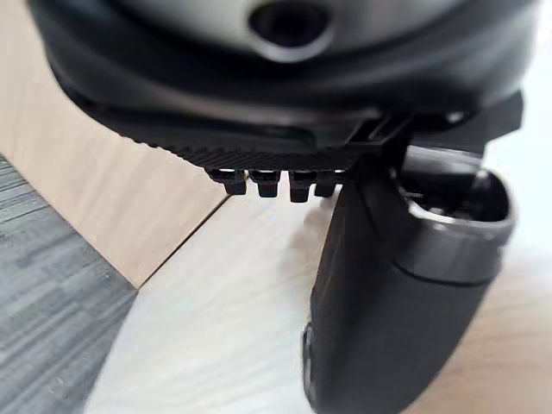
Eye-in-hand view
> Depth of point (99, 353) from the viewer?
58.5 cm
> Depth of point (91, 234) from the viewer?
71.1 cm
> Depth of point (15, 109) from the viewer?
58.9 cm
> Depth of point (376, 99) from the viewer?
4.6 cm
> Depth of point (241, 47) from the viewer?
4.1 cm
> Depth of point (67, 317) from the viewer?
57.8 cm
